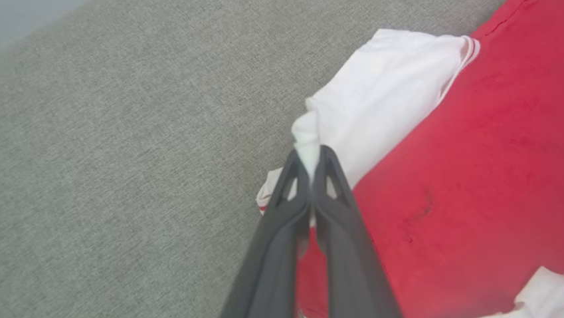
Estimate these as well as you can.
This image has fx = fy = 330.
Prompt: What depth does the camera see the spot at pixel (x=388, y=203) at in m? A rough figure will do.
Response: 0.20 metres

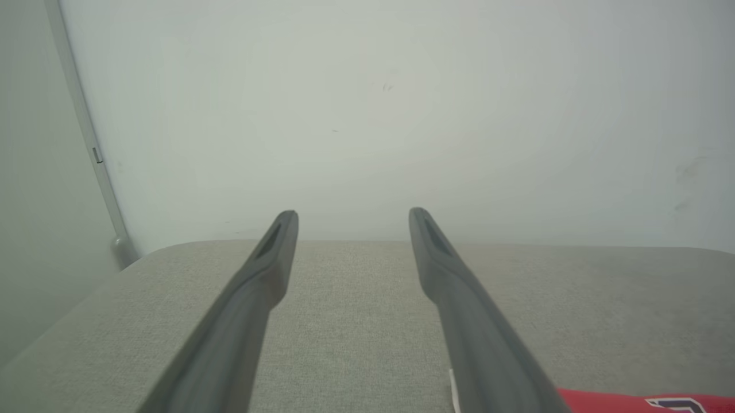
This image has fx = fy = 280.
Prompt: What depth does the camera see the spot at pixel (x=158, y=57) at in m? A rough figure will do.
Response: 0.55 metres

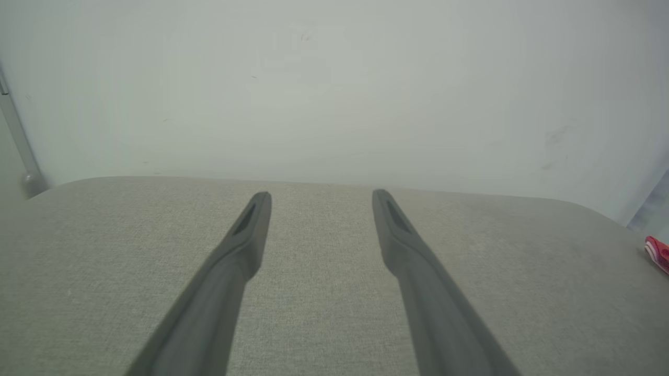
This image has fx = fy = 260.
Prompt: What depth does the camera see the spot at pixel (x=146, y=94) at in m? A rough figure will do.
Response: 0.56 metres

